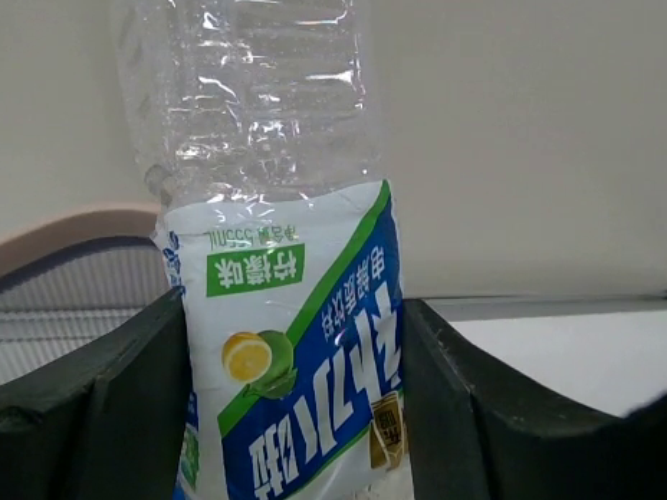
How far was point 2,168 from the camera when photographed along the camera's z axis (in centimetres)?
52.1

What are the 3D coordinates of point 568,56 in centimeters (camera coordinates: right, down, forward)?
(22.3, -18.3, 53.6)

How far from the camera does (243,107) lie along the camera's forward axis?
16.6 centimetres

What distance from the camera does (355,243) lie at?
0.144 m

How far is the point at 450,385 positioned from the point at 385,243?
0.063 m

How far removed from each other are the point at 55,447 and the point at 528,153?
0.609 metres

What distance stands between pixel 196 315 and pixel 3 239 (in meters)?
0.246

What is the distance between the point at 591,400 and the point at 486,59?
41.9 cm

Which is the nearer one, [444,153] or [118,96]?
[118,96]

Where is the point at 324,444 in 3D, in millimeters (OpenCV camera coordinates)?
(-2, 48, 141)

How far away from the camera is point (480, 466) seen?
73mm

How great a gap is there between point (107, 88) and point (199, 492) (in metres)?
0.433

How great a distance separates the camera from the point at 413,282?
729 millimetres

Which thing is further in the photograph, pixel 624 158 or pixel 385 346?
pixel 624 158

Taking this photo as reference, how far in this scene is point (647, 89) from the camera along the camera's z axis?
577 millimetres

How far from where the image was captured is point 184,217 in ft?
0.466

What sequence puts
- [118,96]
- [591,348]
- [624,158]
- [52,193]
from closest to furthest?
[118,96] → [52,193] → [624,158] → [591,348]

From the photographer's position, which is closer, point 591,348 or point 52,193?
point 52,193

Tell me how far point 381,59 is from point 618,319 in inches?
20.42

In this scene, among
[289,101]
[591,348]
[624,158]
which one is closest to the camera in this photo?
[289,101]

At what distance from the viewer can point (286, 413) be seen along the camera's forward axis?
13.6 centimetres

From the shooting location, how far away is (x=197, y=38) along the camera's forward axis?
16.6cm

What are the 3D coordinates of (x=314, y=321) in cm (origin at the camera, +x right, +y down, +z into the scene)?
(-0.5, 1.7, 13.9)
